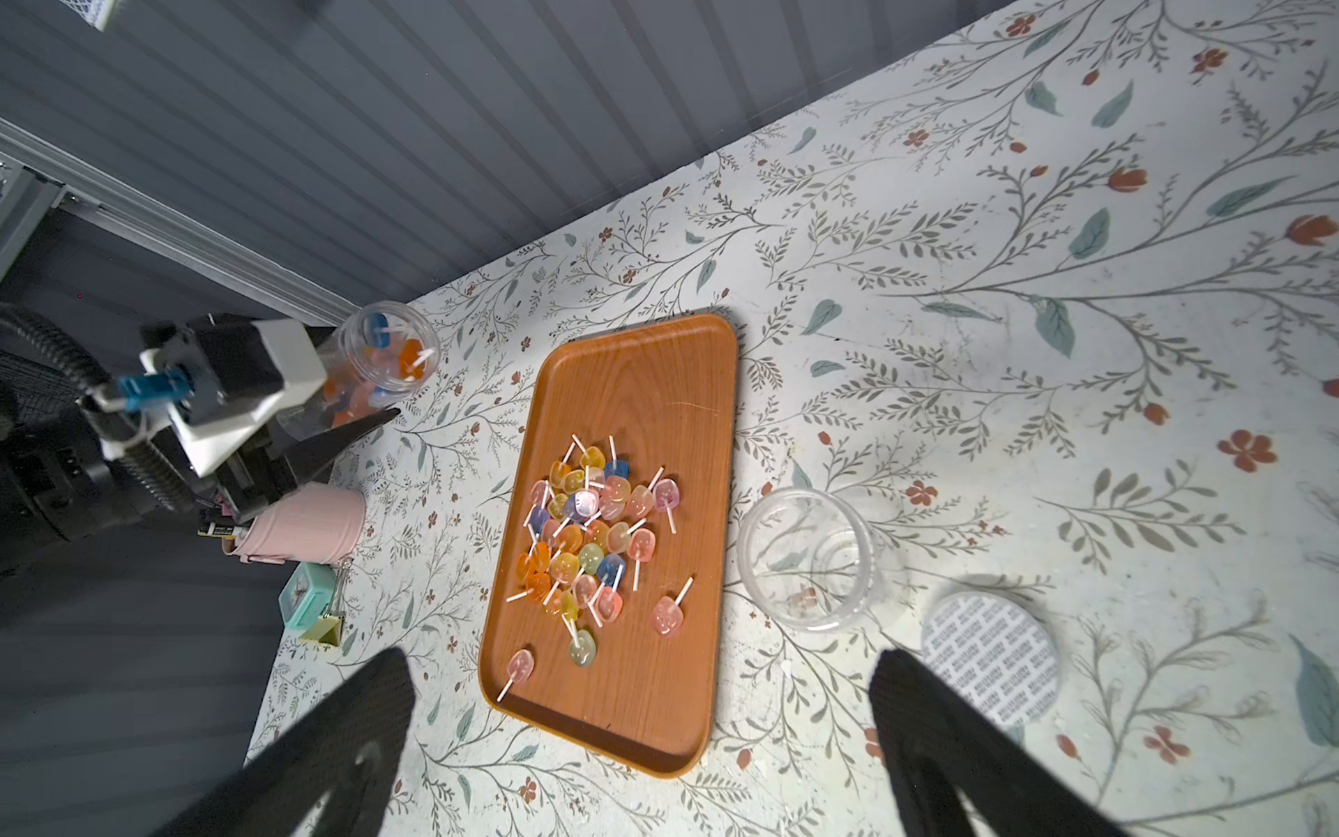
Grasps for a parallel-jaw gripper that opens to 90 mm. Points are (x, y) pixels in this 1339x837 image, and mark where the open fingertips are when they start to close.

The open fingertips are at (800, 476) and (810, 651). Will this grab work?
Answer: No

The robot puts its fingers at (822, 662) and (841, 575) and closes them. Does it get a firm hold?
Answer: No

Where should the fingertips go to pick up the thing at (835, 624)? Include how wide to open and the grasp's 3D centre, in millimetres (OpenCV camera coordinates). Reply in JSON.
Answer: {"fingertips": [[752, 617], [859, 496]], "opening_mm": 89, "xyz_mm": [89, 78, 267]}

